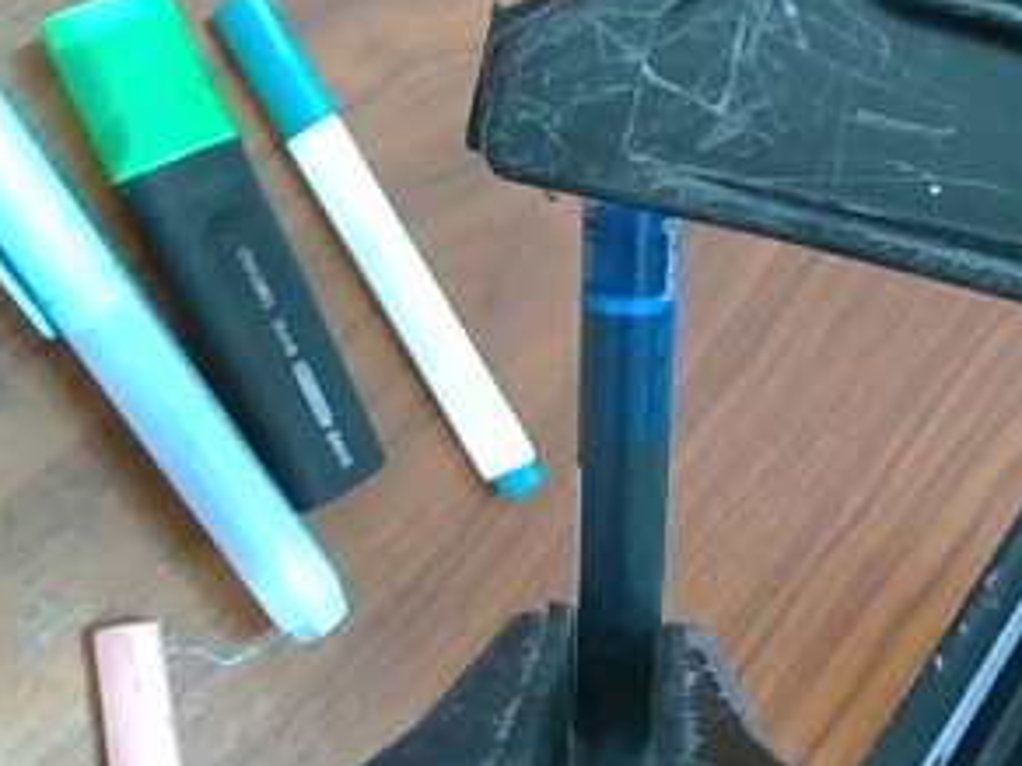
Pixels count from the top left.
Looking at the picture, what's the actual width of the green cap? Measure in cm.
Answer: Maybe 2.4 cm.
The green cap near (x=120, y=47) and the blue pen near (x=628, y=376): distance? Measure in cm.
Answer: approx 17.2 cm
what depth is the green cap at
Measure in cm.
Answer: Approximately 25.3 cm.
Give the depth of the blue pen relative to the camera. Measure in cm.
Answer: Its depth is about 12.8 cm.
